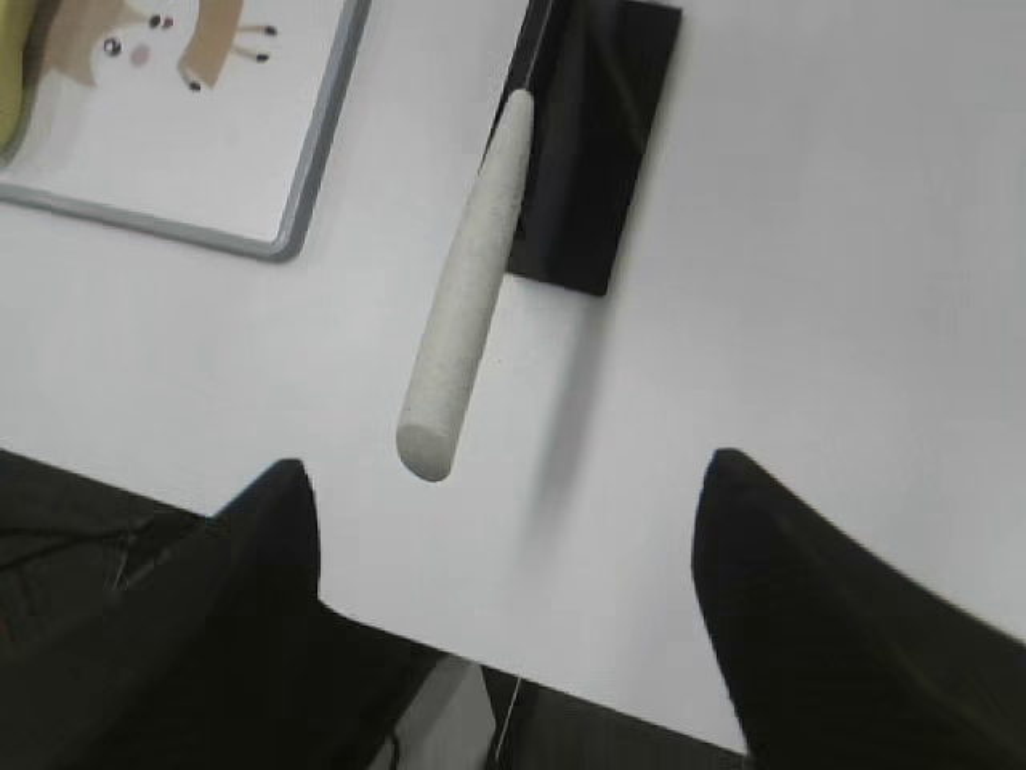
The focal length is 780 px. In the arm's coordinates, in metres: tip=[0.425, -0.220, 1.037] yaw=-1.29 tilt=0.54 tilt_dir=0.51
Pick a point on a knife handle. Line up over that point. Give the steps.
Knife handle: at (467, 289)
Going straight down, the gripper lands at: (570, 458)
Gap right in the picture ≈ -0.026 m
Gap up in the picture ≈ 0.057 m
Picture right, in the arm's axes = (cos(yaw), sin(yaw)) = (cos(-1.29), sin(-1.29)) = (0.277, -0.961)
Picture up, in the arm's axes = (-sin(yaw), cos(yaw)) = (0.961, 0.277)
Move = gap right · picture right + gap up · picture up = -0.026 · (0.277, -0.961) + 0.057 · (0.961, 0.277) = (0.048, 0.041) m
Target = tip + move = (0.425, -0.220) + (0.048, 0.041) = (0.473, -0.179) m
Distance to move = √(0.048² + 0.041²) = 0.063 m
Lined up before moving (within 0.02 m)? 0.063 ≥ 0.02, so no
